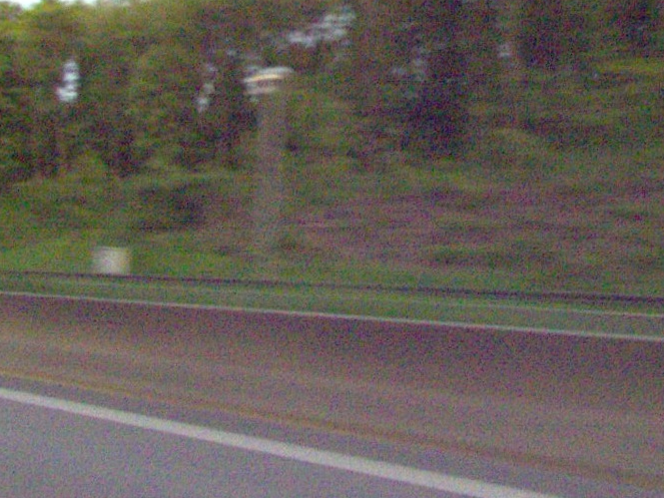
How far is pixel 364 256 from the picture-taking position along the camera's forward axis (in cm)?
3972

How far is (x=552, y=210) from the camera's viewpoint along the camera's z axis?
36877 mm

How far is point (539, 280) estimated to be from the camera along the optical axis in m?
32.4

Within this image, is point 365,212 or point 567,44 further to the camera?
point 567,44

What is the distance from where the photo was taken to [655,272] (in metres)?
30.0

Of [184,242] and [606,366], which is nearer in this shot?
[606,366]

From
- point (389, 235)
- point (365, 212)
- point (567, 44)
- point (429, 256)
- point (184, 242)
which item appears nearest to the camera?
point (429, 256)

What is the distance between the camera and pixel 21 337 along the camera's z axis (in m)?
10.6

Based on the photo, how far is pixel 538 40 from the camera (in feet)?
242

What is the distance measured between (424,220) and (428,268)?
167 inches

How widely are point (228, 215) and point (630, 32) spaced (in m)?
34.7

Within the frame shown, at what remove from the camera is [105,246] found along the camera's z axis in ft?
172

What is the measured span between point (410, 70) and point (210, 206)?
3291cm

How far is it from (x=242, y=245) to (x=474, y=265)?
13348 mm

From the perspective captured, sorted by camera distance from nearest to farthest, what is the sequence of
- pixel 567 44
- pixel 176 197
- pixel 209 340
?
1. pixel 209 340
2. pixel 176 197
3. pixel 567 44

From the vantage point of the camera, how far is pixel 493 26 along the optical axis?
72.6 metres

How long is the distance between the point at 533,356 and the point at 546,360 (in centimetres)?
12

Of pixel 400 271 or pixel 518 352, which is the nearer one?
pixel 518 352

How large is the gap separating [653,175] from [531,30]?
134ft

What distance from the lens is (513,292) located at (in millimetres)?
31978

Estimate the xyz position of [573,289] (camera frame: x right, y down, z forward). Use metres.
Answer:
(7.59, 1.23, 31.13)

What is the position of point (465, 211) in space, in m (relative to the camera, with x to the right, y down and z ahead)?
(5.28, -1.44, 39.23)

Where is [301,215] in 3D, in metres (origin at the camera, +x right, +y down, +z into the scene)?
(-1.32, -1.51, 46.10)
